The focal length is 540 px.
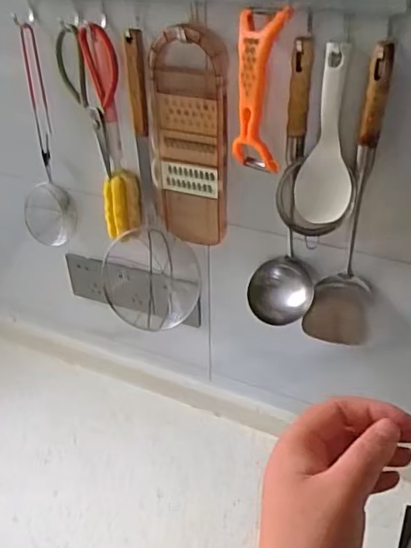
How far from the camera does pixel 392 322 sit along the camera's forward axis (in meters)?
0.841

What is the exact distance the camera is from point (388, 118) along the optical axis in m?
0.624

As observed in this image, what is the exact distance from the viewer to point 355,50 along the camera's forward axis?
58.6cm

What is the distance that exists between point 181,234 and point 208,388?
0.311 m

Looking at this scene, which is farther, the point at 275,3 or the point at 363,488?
the point at 275,3

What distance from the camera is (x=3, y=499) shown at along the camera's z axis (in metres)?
0.842

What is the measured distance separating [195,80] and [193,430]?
1.905 ft

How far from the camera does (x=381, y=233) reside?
0.691 metres

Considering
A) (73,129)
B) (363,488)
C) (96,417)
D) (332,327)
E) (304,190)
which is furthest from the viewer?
(96,417)

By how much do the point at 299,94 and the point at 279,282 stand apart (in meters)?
0.255

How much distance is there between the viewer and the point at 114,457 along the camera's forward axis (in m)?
0.903

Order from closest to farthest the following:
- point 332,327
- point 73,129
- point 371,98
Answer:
point 371,98, point 332,327, point 73,129

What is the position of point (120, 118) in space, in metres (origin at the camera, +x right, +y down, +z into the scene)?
(-0.114, -0.209, 0.742)

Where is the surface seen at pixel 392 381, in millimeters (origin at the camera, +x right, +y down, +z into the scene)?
(296, 169, 845)

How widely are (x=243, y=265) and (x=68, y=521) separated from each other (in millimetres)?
486

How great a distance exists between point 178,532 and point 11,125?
143.8 centimetres

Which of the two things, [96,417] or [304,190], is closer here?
[304,190]

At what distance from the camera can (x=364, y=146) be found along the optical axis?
616 mm

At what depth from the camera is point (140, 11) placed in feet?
2.220

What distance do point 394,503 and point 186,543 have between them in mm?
323

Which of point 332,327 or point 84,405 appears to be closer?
point 332,327

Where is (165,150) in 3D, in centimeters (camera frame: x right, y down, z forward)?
(-5.4, -16.6, 73.8)

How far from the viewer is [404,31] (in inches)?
22.22
